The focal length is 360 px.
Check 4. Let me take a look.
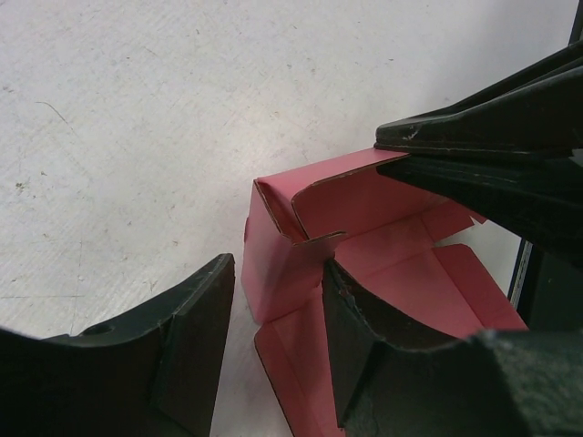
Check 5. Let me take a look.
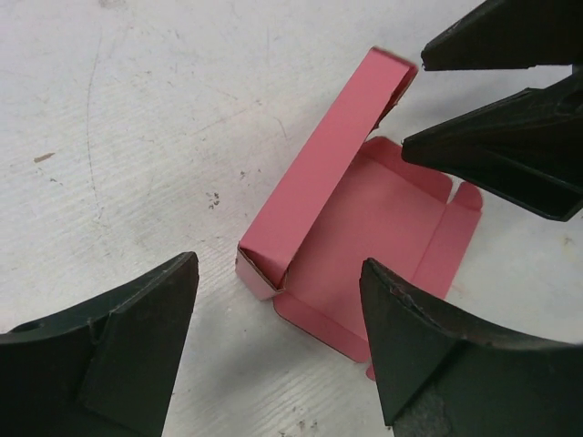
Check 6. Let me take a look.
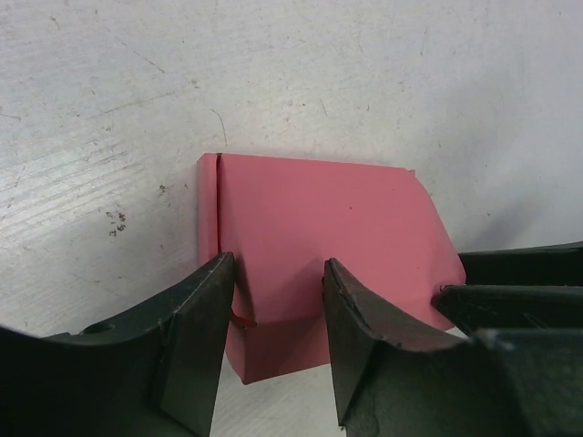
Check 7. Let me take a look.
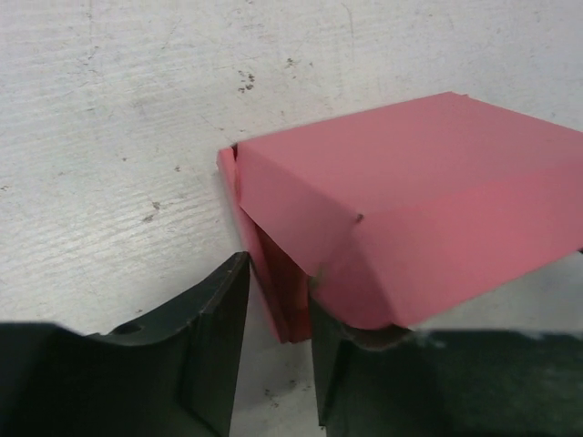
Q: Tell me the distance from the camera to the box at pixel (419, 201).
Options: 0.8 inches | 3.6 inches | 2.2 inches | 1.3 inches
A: 3.6 inches
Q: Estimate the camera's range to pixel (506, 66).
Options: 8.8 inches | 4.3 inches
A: 8.8 inches
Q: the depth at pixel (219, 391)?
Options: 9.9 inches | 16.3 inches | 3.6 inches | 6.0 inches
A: 3.6 inches
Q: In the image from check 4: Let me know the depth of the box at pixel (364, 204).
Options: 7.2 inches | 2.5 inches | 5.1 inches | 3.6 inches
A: 7.2 inches
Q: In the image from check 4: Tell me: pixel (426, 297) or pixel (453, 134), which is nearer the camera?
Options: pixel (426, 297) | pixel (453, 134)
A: pixel (453, 134)
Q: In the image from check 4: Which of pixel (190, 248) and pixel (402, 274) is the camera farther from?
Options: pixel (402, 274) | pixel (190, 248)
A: pixel (402, 274)
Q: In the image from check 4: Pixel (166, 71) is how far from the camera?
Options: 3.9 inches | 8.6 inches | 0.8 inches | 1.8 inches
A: 8.6 inches
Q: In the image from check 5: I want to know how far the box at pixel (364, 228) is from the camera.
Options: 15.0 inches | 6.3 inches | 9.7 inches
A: 9.7 inches
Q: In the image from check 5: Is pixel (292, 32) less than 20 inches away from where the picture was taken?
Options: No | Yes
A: Yes
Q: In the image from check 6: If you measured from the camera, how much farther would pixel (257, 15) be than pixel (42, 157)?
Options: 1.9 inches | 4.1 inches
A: 1.9 inches
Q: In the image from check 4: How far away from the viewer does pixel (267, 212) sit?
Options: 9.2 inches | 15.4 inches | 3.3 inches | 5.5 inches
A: 5.5 inches
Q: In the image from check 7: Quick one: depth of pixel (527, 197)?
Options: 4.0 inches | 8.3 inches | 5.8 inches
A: 4.0 inches
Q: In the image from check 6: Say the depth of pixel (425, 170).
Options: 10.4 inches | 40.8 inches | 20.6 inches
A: 10.4 inches
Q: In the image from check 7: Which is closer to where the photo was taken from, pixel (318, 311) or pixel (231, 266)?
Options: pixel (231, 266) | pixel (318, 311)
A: pixel (318, 311)
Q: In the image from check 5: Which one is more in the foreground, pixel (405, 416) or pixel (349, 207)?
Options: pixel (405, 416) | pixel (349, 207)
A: pixel (405, 416)
